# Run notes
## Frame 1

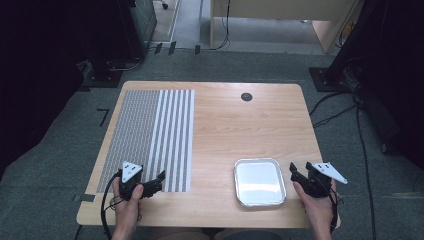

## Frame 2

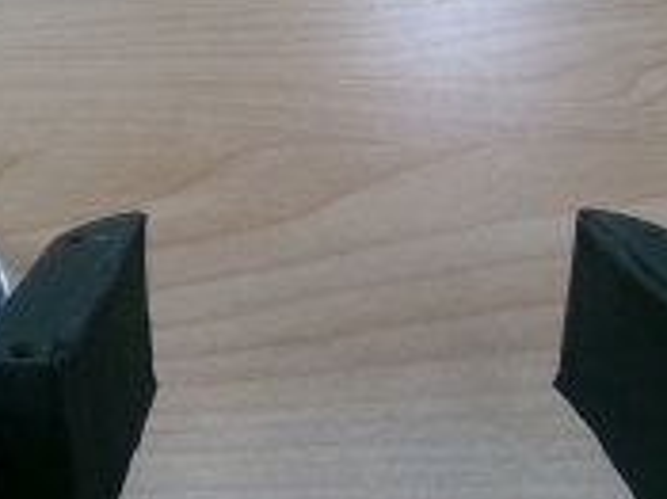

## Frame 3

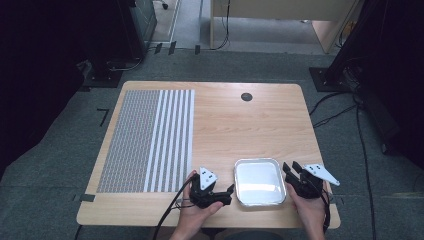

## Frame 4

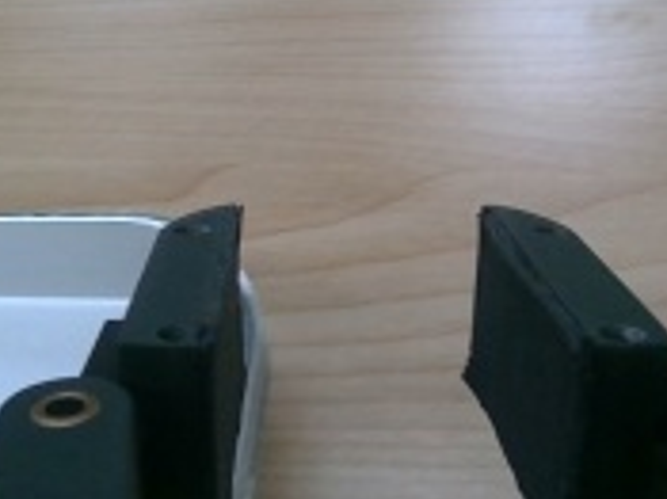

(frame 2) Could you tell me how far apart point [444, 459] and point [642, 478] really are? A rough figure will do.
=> Point [444, 459] and point [642, 478] are 6 centimeters apart.
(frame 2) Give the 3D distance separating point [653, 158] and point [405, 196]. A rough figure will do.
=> The distance separating point [653, 158] and point [405, 196] is roughly 6 centimeters.
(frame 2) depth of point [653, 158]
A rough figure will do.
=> Point [653, 158] appears at a camera distance of 19 centimeters.
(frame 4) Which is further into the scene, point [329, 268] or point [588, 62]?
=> Comparing point [588, 62] and point [329, 268], the more distant object is point [588, 62].
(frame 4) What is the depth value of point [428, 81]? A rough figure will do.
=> By my estimate, point [428, 81] is 22 centimeters from the camera.
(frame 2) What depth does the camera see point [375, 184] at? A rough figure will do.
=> Along the camera's viewing axis, point [375, 184] is 19 centimeters out.
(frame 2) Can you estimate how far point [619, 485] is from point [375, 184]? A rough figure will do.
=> The 3D distance between point [375, 184] and point [619, 485] comes to 8 centimeters.
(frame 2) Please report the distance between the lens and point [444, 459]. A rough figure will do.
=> Point [444, 459] is at a depth of 15 centimeters.
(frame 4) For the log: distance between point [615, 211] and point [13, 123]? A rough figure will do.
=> A straight line from point [615, 211] to point [13, 123] would be 16 centimeters long.
